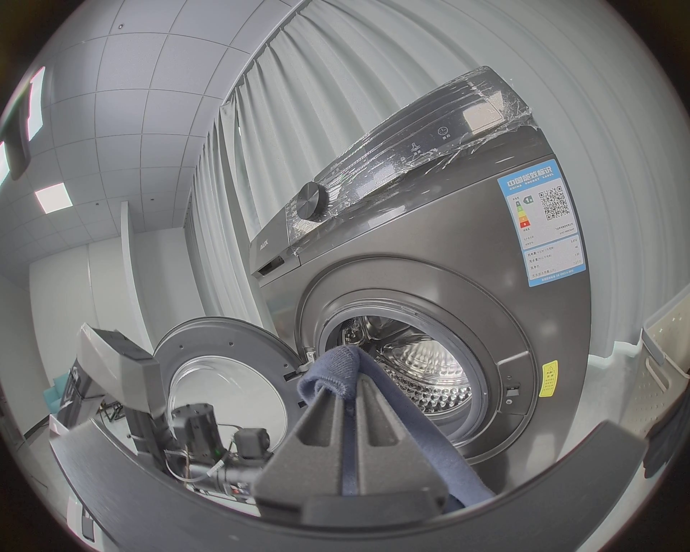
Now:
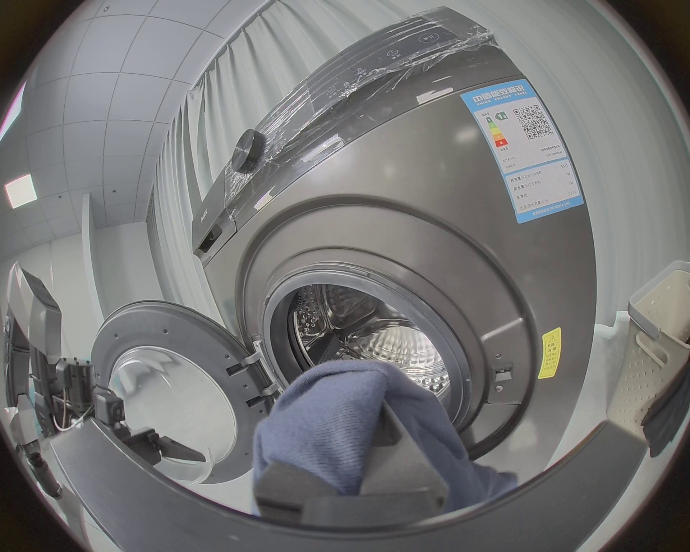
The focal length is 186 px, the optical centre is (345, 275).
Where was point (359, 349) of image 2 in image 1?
[393, 358]
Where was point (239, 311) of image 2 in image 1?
[297, 327]
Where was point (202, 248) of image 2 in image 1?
[261, 271]
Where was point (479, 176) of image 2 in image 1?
[502, 250]
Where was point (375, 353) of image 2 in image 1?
[408, 362]
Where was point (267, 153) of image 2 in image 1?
[332, 208]
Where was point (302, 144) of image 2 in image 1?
[364, 206]
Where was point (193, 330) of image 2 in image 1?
[256, 343]
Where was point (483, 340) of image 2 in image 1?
[498, 365]
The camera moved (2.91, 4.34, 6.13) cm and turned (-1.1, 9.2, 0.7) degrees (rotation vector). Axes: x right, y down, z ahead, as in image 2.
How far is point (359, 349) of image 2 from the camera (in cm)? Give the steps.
In image 1: (393, 358)
Lens distortion: small
Without the rotation = (393, 358) rotated by (1.1, -9.2, -0.7) degrees = (363, 351)
Disparity in x = 363 − 359 = 4 px, too small to triangulate
Depth by eye ≈ 58.1 cm
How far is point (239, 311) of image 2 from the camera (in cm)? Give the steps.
In image 1: (297, 327)
Lens distortion: too large to triangulate
Depth by eye ≈ 32.5 cm
